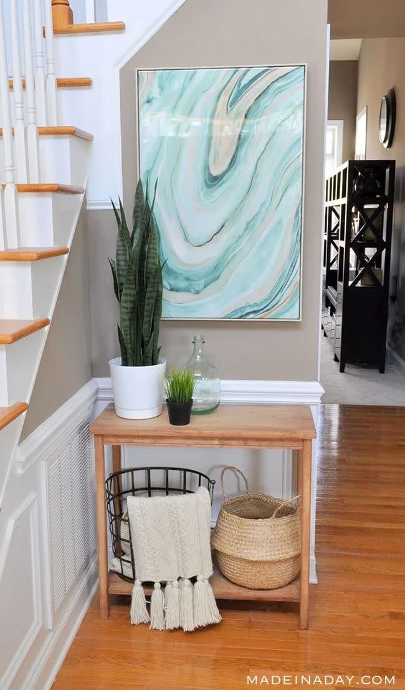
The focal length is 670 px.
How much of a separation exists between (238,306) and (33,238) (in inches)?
28.4

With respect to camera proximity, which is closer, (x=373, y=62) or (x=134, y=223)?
(x=134, y=223)

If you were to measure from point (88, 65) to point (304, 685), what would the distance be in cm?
198

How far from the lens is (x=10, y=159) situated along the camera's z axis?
5.56 ft

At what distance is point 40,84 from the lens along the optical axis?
1955 mm

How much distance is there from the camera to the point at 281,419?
83.4 inches

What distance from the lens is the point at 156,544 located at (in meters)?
2.07

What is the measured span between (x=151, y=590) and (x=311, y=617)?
53 cm

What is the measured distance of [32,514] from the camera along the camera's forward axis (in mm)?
1735

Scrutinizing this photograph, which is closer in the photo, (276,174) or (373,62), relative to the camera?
(276,174)

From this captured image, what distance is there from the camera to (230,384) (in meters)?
2.29

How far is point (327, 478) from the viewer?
3.29 metres

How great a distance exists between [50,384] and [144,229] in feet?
1.85

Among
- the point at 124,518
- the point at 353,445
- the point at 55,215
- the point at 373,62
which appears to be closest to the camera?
the point at 55,215

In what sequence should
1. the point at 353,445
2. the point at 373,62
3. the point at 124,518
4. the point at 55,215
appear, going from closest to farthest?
the point at 55,215, the point at 124,518, the point at 353,445, the point at 373,62

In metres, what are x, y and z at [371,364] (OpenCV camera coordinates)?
(1.44, 0.17, 5.73)

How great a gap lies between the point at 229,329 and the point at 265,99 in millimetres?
747

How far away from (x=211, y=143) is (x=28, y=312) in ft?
2.83

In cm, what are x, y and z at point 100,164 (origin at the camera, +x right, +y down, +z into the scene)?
(-33, -59, 220)

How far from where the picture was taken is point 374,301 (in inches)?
212

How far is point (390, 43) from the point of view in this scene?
6336mm

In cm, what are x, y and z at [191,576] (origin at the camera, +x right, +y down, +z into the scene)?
(-3, 72, 208)

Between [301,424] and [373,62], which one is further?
[373,62]
